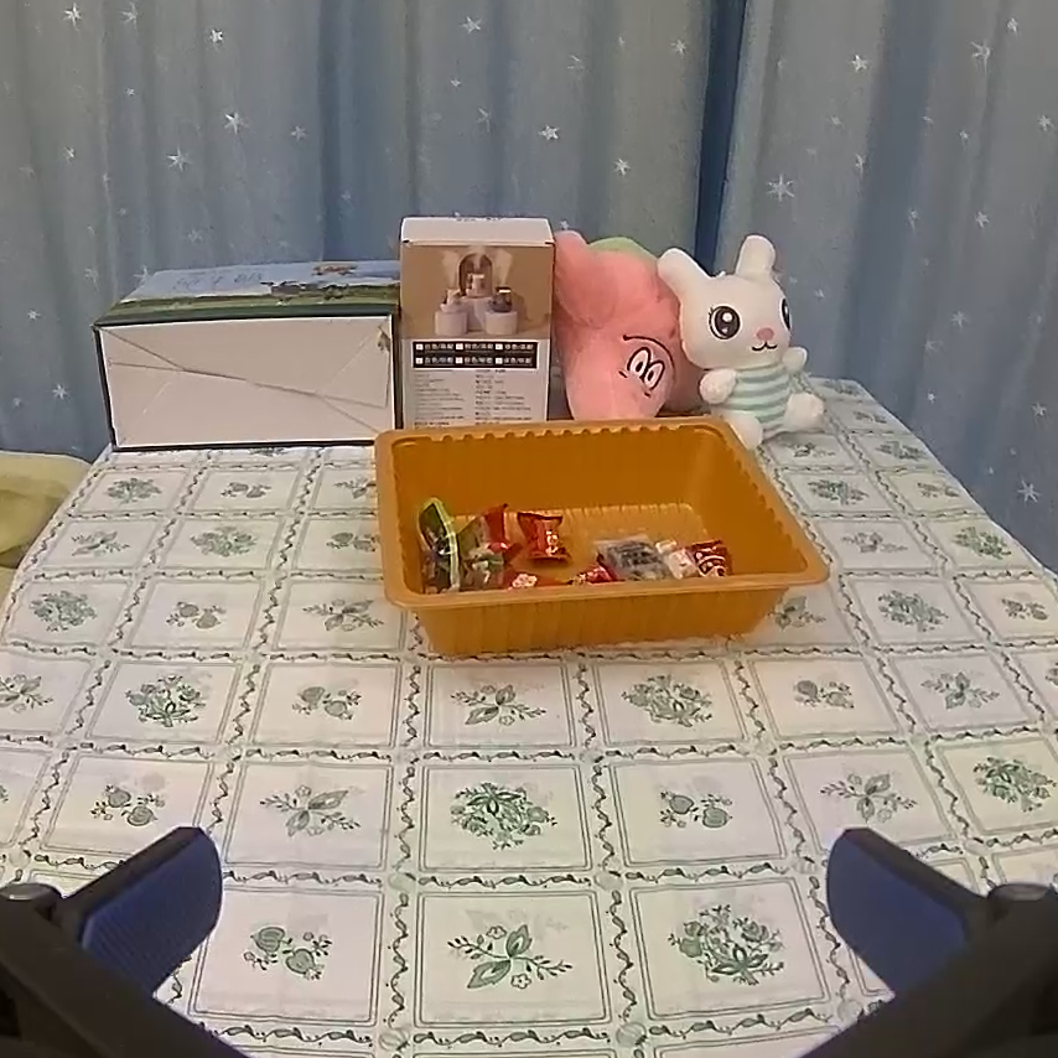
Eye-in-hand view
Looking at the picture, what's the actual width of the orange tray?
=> 27.5cm.
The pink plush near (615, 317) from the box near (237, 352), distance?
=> 33.9cm.
